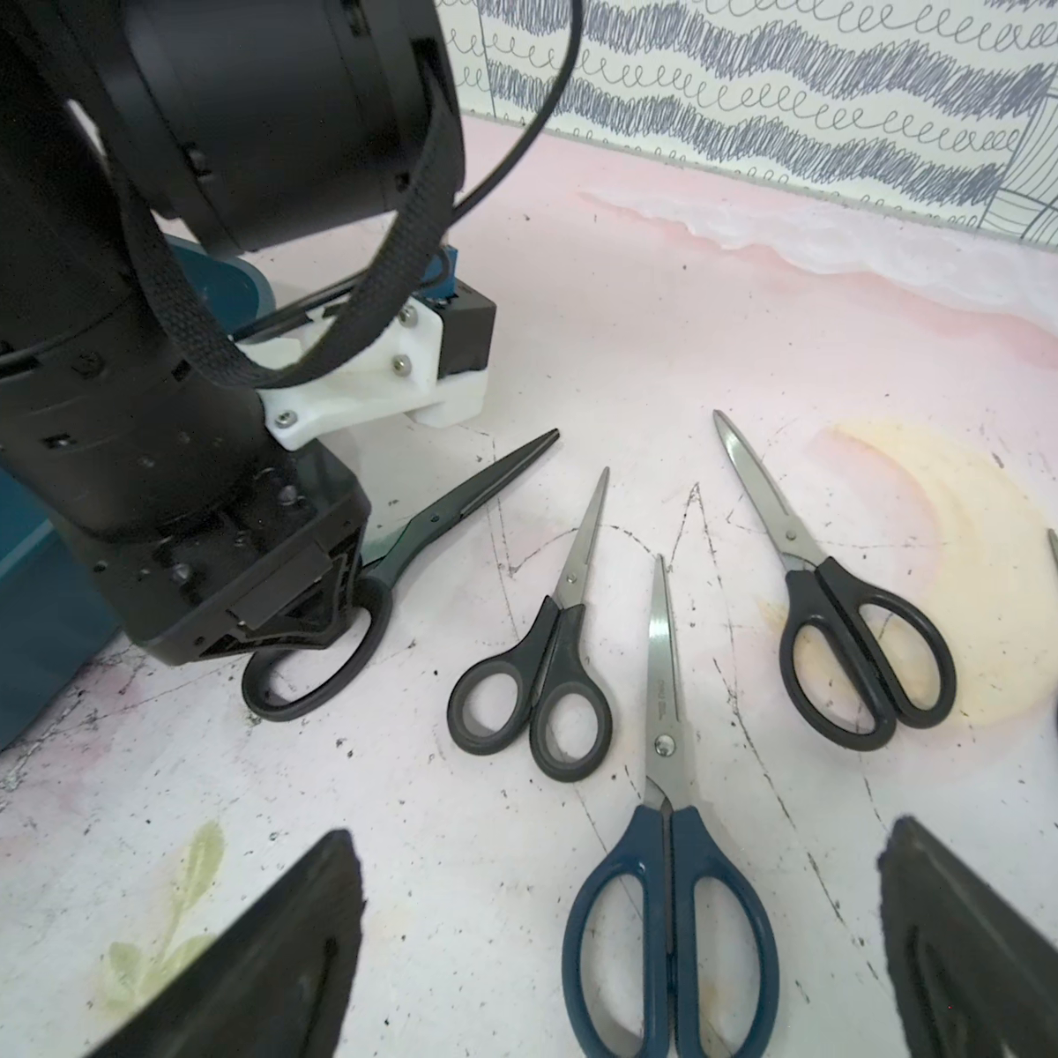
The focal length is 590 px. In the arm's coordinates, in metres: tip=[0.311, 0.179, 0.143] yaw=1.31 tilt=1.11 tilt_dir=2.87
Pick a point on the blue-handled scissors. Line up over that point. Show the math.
Blue-handled scissors: at (666, 850)
Spot straight below the gripper: (613, 928)
Offset right in the image ≈ 0.018 m
Offset up in the image ≈ 0.021 m
Image right, in the arm's axes = (cos(yaw), sin(yaw)) = (cos(1.31), sin(1.31)) = (0.258, 0.966)
Image up, in the arm's axes = (-sin(yaw), cos(yaw)) = (-0.966, 0.258)
Move = offset right × image right + offset up × image up = 0.018 × (0.258, 0.966) + 0.021 × (-0.966, 0.258) = (-0.016, 0.023) m
Goal = tip + move = (0.311, 0.179) + (-0.016, 0.023) = (0.295, 0.202) m
Distance to move = √((-0.016)² + 0.023²) = 0.028 m
Lined up before moving (within 0.02 m)? 0.028 ≥ 0.02, so no
